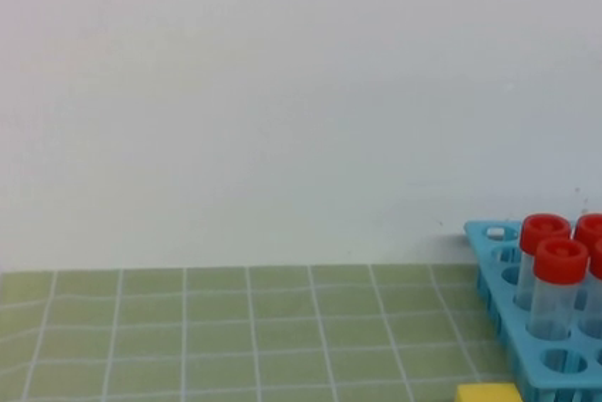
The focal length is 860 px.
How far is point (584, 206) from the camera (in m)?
0.678
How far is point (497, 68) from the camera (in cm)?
60.6
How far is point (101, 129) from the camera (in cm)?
60.1
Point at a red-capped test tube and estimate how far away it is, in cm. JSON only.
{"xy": [560, 259], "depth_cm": 48.1}
